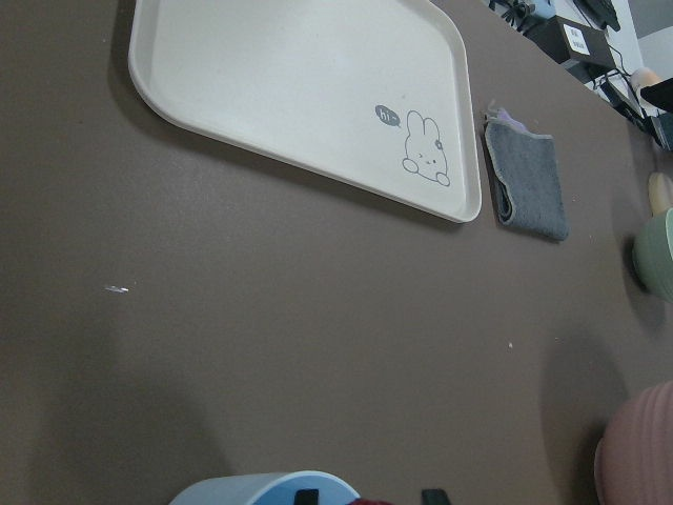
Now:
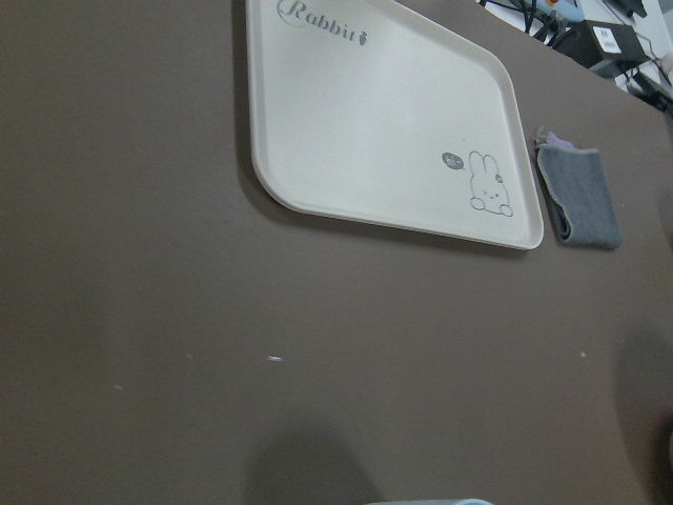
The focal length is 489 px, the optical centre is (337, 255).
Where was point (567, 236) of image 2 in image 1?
[508, 217]
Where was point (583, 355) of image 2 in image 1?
[510, 345]
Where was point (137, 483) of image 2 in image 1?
out of view
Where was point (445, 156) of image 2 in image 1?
[379, 108]
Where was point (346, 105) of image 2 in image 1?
[265, 29]
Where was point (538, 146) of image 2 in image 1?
[488, 120]
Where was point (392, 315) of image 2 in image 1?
[289, 267]
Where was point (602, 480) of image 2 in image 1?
[517, 480]
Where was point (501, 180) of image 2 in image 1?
[440, 147]
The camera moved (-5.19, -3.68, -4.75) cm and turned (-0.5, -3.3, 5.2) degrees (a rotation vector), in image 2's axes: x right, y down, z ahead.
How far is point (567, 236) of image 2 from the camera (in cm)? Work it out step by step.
Match in image 1: (508, 217)
Lens distortion: small
Corrected for the turn = (508, 217) rotated by (0.5, 3.3, -5.2) degrees = (536, 195)
Shift in y = 195 - 236 = -41 px
Pixels from centre = 195 - 255 = -60 px
Depth = (focal length * move down - pixels from centre * move ahead) / shift = (489 * (-3.68) - (-60) * (-4.75)) / (-41) = (-1799.52 - 285) / (-41) = -2084.52 / (-41) = 50.8 cm
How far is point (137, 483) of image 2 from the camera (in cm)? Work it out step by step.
Match in image 1: out of view, so can't triangulate
Depth by eye ≈ 23.4 cm
